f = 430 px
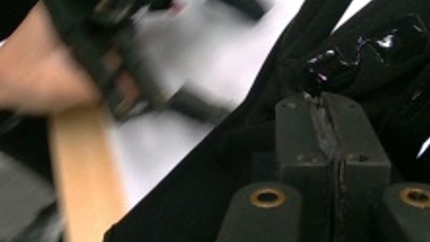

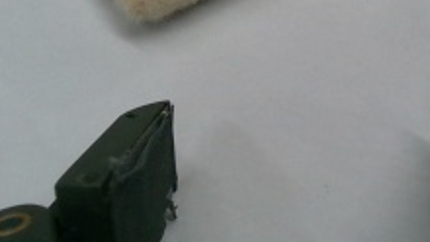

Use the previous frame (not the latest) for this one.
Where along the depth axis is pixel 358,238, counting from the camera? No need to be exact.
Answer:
7 centimeters.
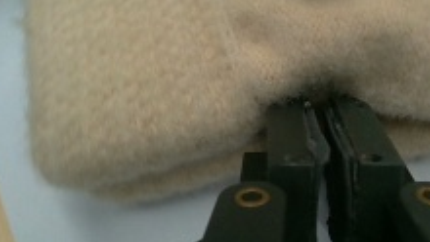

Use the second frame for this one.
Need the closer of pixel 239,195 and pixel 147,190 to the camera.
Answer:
Pixel 147,190.
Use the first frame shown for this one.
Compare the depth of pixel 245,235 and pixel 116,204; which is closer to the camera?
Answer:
Pixel 245,235.
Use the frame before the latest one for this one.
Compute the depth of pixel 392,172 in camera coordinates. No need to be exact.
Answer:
11 centimeters.
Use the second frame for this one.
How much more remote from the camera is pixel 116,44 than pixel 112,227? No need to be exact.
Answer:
7 centimeters.
